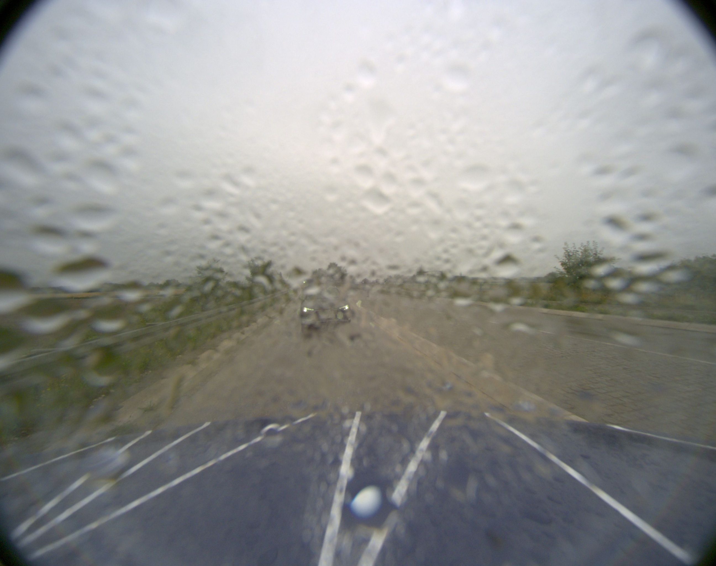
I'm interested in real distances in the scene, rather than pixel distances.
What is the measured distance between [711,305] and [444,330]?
11.6 m

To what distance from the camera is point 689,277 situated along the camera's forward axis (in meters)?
12.5

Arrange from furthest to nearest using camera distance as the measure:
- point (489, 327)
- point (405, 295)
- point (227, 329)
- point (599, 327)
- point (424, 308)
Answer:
point (405, 295) > point (424, 308) > point (599, 327) > point (227, 329) > point (489, 327)

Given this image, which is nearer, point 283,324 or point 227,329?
point 227,329

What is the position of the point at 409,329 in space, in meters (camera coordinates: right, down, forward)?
(1.54, 1.32, 7.72)

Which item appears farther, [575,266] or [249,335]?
[575,266]

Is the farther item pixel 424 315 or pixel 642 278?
pixel 642 278

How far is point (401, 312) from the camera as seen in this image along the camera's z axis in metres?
11.7

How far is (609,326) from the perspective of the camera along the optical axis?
8.90 metres

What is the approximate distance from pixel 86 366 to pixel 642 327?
1362 centimetres

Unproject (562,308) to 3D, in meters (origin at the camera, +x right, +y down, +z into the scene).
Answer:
(9.13, 1.03, 11.32)

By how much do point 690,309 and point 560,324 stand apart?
4.38m

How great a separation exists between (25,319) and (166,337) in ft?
315

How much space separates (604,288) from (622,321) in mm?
8401

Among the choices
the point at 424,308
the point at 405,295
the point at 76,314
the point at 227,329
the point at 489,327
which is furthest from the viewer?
the point at 76,314

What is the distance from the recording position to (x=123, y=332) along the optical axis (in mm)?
6868

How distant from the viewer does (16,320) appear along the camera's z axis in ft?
198

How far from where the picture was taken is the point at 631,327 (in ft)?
27.3

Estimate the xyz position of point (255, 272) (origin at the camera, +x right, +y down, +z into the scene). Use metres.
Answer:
(-14.11, -1.84, 34.24)

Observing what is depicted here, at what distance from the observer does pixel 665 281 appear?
14586mm

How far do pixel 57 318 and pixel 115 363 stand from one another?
9573cm

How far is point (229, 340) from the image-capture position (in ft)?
24.2

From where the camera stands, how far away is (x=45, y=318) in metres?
64.6
